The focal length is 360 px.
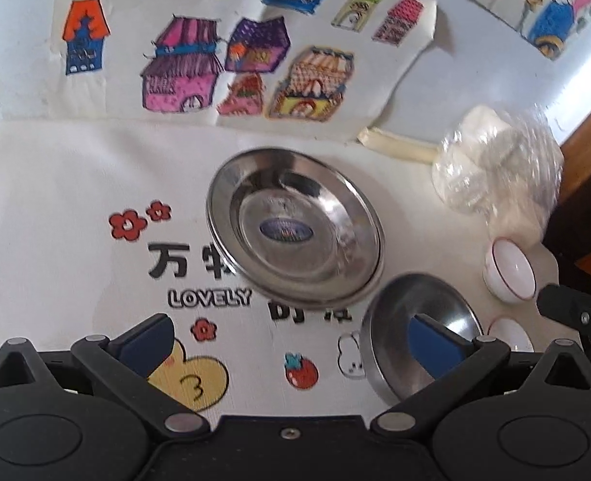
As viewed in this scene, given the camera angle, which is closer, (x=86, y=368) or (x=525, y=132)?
(x=86, y=368)

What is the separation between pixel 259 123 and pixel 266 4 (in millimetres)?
146

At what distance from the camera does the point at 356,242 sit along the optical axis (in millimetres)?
336

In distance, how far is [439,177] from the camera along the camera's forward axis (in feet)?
1.488

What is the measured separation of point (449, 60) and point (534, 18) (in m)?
0.149

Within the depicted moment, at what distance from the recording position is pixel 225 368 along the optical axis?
249 millimetres

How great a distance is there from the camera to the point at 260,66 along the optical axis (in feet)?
1.095

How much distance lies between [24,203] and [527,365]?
13.45 inches

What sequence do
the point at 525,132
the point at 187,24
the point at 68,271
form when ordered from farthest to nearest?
the point at 525,132 → the point at 187,24 → the point at 68,271

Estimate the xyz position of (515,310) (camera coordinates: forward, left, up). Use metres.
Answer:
(0.410, -0.291, -0.094)

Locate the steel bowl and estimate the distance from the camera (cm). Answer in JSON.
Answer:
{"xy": [393, 325], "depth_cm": 27.3}

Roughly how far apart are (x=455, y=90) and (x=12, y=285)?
537 millimetres

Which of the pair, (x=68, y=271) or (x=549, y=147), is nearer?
(x=68, y=271)

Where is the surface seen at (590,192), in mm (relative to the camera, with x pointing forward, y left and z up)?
(505, -551, 85)

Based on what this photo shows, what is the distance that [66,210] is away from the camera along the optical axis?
25.9 centimetres

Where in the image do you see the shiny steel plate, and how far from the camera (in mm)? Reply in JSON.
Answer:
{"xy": [294, 226], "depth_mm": 335}

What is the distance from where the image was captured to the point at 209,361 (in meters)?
0.246

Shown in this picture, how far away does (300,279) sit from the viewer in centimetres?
29.9

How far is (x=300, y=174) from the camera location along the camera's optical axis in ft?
1.164
